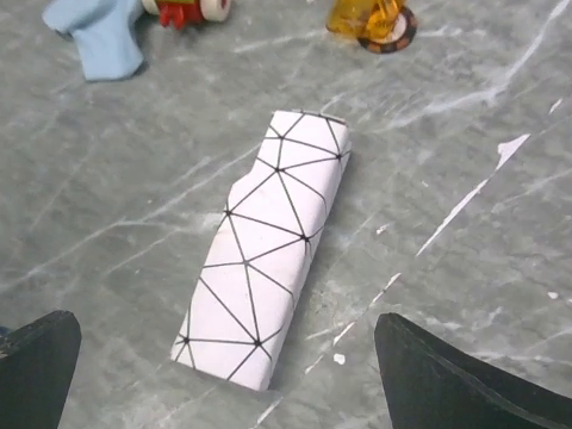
the white case at (260, 257) sideways correction ... right 1.5 centimetres
fingertip proximity winner the light blue cloth at (94, 11) vs the poker chip at (403, 33) ... the poker chip
the white case at (260, 257) forward distance from tips along the approach axis ... 10.4 centimetres
